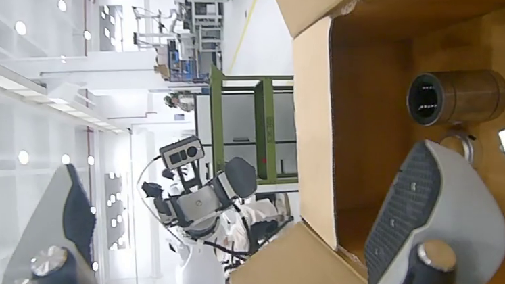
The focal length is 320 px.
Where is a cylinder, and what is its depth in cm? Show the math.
Pixel: (437, 97)
Edge pixels: (455, 71), (459, 122)
Apparent span = sqrt((459 - 455)^2 + (122 - 71)^2) = 51 px
Physical span ≈ 4.6 cm
Depth = focal length * physical span / apparent span = 320 * 4.6 / 51 = 28.9 cm
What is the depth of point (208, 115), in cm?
206.1
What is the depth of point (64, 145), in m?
5.914
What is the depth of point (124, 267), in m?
6.164
